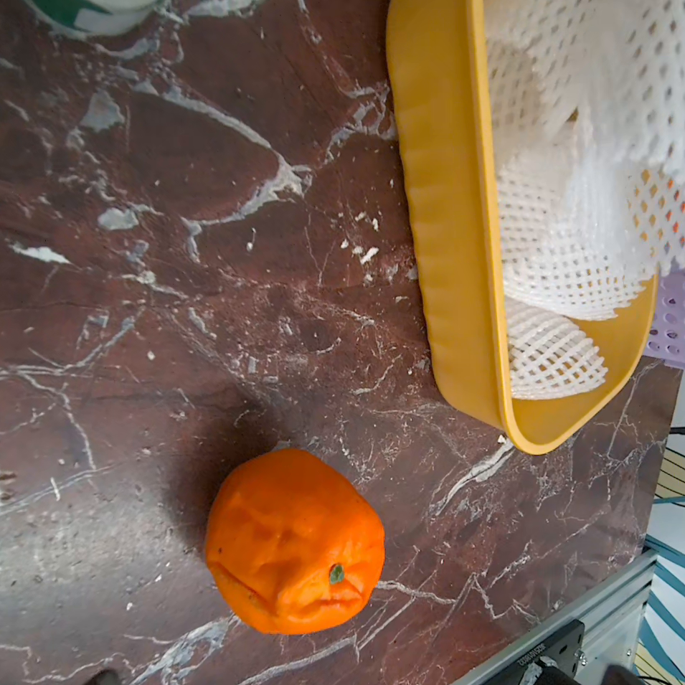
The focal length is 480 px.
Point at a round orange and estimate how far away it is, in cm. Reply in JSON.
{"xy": [296, 534], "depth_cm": 18.7}
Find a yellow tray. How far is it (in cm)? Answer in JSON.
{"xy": [435, 41], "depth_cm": 19.3}
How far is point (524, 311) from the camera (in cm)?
26.4
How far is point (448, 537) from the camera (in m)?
0.350
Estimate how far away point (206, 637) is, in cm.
24.0
